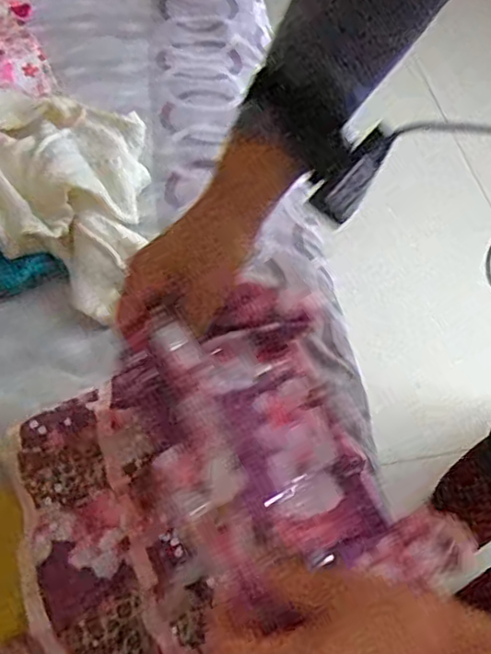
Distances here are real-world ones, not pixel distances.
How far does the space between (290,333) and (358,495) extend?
0.122m

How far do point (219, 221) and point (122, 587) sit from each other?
0.250 m

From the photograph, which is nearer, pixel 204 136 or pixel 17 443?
pixel 17 443

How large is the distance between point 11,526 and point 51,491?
41 mm

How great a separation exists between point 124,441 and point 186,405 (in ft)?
0.378

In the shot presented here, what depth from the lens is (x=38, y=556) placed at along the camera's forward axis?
455 millimetres

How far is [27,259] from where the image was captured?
0.596 meters

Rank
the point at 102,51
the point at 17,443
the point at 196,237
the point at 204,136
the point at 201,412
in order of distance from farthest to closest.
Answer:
the point at 102,51 → the point at 204,136 → the point at 17,443 → the point at 196,237 → the point at 201,412

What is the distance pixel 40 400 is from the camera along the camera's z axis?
0.554 m

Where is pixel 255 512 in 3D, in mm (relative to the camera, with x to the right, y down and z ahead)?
(6, 107, 371)

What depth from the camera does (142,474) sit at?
461mm

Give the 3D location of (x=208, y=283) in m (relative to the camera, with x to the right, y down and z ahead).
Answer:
(-0.024, -0.028, 0.429)

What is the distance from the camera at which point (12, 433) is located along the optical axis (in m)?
0.510

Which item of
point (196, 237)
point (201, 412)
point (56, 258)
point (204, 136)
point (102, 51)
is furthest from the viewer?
point (102, 51)

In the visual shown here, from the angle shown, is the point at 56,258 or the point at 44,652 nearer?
the point at 44,652

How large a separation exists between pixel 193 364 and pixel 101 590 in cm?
16.9

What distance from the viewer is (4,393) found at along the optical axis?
0.558 metres

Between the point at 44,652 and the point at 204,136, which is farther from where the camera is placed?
the point at 204,136

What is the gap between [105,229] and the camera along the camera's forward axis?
1.979 feet

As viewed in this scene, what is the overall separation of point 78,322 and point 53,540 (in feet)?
0.659

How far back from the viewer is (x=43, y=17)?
0.879 metres

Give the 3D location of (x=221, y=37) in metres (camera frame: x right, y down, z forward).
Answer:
(-0.030, -0.373, 0.848)

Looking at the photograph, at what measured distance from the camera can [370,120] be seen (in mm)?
439
